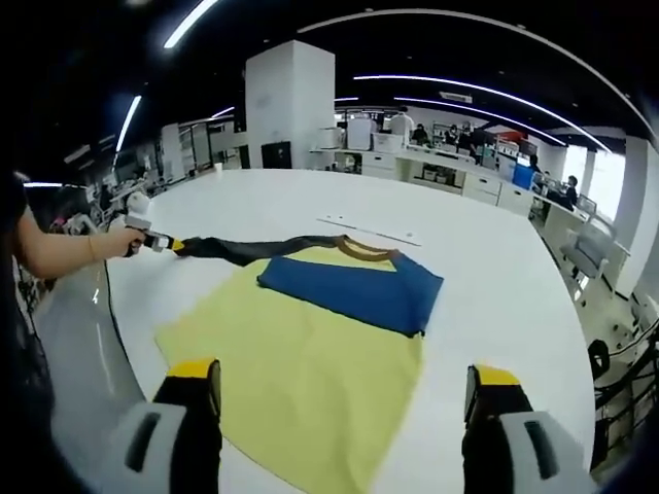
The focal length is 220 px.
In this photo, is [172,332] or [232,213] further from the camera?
[232,213]

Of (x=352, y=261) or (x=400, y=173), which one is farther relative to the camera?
(x=400, y=173)

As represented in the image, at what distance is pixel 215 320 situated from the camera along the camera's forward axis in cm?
28.8

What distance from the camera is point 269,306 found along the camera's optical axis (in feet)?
1.04

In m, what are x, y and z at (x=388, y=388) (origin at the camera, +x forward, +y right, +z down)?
(0.214, 0.055, 0.141)

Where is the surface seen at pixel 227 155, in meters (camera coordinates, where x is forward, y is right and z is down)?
(4.622, -2.971, -2.877)

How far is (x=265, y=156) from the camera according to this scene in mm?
2498

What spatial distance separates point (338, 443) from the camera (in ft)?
0.54

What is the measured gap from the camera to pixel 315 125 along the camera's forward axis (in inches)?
101.95

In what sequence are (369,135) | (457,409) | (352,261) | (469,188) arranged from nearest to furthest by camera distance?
(457,409) → (352,261) → (469,188) → (369,135)

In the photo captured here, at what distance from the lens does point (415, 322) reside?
0.29m

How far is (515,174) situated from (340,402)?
260.4 centimetres

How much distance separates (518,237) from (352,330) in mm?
646

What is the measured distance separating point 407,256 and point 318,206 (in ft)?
1.20

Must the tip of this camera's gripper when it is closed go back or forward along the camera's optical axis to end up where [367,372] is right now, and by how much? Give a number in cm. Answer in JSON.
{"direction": "forward", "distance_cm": 10.4}

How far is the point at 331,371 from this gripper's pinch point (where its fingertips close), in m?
0.13

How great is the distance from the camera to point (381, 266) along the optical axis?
0.40 m

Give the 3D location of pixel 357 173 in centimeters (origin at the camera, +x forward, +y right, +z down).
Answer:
(259.3, 22.8, -117.2)

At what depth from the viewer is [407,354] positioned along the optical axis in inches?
9.79

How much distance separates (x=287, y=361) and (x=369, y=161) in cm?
239.9

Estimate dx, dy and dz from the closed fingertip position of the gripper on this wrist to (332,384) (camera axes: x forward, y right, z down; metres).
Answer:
(0.092, -0.020, 0.080)

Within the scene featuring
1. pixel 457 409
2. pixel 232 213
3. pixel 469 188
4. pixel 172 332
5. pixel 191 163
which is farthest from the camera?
pixel 191 163

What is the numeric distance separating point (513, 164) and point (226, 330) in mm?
2833

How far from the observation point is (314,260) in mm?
413

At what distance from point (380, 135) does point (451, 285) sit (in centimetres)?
228.3

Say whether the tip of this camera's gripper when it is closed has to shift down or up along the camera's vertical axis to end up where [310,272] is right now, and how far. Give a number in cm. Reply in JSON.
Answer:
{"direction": "up", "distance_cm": 4.2}

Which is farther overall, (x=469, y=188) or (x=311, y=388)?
(x=469, y=188)
